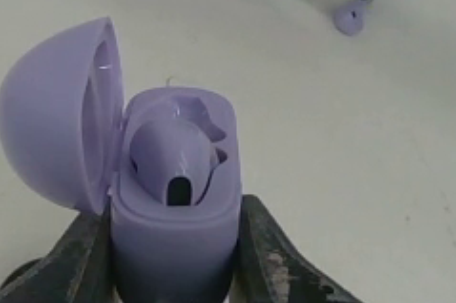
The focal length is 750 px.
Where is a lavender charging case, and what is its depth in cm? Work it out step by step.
Pixel: (157, 159)
Edges: (44, 41), (230, 269)
Span in the image = √((230 − 44)² + (269 − 41)²) = 294 px
True span ≈ 4.6 cm
Depth = focal length × true span / span in the image = 750 × 4.6 / 294 = 11.7 cm
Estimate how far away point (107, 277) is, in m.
0.113
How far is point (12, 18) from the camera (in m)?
0.406
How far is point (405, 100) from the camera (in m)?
0.391
